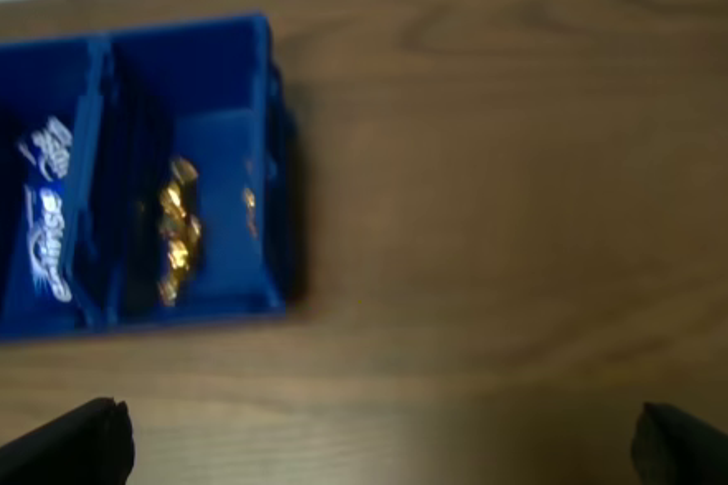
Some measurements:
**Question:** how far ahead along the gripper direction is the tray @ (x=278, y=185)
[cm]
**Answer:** 20.1

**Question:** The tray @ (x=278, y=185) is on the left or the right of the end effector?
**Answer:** left

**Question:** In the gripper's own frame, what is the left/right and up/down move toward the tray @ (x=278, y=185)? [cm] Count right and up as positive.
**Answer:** (-6.4, -4.1)

